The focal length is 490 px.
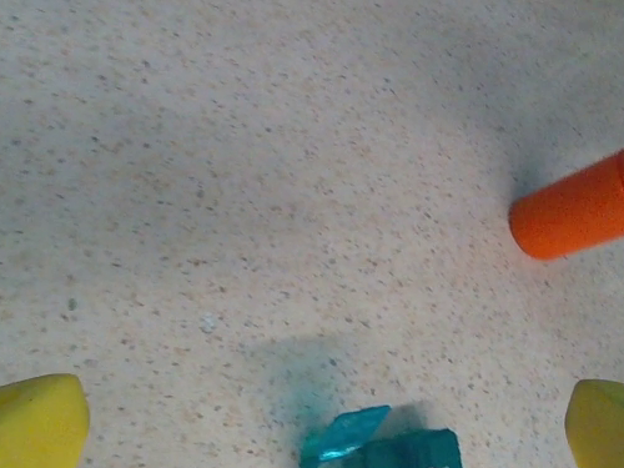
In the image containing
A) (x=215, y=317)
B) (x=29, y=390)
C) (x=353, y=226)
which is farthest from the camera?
(x=353, y=226)

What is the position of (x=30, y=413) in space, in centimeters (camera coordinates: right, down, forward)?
(-4.6, 2.9, 8.0)

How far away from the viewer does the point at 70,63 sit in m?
0.26

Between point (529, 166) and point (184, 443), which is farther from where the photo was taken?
point (529, 166)

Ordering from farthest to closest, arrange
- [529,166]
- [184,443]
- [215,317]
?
[529,166]
[215,317]
[184,443]

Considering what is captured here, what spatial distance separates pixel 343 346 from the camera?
10.89 inches

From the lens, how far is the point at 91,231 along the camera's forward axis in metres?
0.24

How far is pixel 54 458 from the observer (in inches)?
3.42

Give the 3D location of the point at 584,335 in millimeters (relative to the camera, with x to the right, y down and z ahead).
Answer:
(204, 76, 360)

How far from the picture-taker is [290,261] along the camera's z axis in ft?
0.92

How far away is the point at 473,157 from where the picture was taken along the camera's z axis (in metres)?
0.37

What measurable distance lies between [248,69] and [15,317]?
0.631 feet

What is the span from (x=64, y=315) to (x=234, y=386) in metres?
0.09

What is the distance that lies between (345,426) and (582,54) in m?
0.45

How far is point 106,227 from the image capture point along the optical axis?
24.3 cm

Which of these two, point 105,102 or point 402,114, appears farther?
point 402,114

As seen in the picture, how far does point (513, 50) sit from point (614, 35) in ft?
0.60

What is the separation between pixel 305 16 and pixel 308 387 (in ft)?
0.82

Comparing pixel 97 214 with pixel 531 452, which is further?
pixel 531 452

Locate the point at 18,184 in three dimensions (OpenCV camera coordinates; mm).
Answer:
(-141, -24, 232)

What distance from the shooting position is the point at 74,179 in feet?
0.80

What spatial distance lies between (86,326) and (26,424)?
0.16 meters

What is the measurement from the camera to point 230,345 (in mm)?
251
